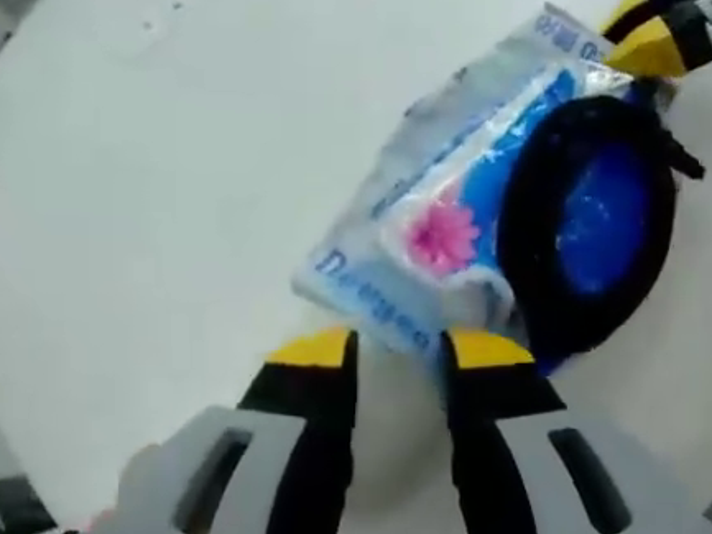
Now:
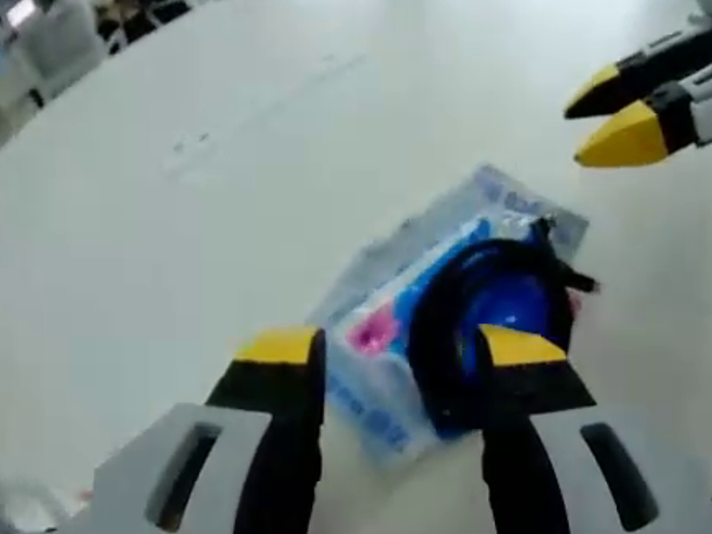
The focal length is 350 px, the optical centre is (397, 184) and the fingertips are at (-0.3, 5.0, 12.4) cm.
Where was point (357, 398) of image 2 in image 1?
[422, 329]
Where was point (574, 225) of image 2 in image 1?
[664, 92]
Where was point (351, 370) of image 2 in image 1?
[409, 291]
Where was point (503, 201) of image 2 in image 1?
[579, 52]
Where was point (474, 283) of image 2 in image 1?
[582, 152]
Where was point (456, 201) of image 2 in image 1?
[520, 47]
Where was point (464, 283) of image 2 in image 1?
[568, 153]
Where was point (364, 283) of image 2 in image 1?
[415, 158]
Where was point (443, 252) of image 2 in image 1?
[518, 111]
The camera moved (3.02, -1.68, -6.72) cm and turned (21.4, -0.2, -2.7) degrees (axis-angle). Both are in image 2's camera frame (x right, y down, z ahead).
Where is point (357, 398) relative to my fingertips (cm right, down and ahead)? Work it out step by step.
Same point in image 1: (422, 329)
Lens distortion: too large to triangulate
Depth by eye ≈ 17.0 cm
Right of the camera ≈ -2.2 cm
Down from the camera ≈ 12.1 cm
From the fingertips = (right, down, depth) − fingertips = (-2.2, 12.1, 17.0) − (-0.3, 5.0, 12.4) = (-1.9, 7.1, 4.6) cm
If I closed now, would that point be between the fingertips? no
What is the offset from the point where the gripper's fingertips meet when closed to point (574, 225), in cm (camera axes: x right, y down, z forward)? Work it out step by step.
Same point in image 1: (664, 92)
Lens distortion: too large to triangulate
Depth by eye ≈ 24.0 cm
Right of the camera ≈ 13.5 cm
Down from the camera ≈ 3.1 cm
From the fingertips = (right, down, depth) − fingertips = (13.5, 3.1, 24.0) − (-0.3, 5.0, 12.4) = (13.8, -1.9, 11.6) cm
If I closed now, would that point be between the fingertips? no
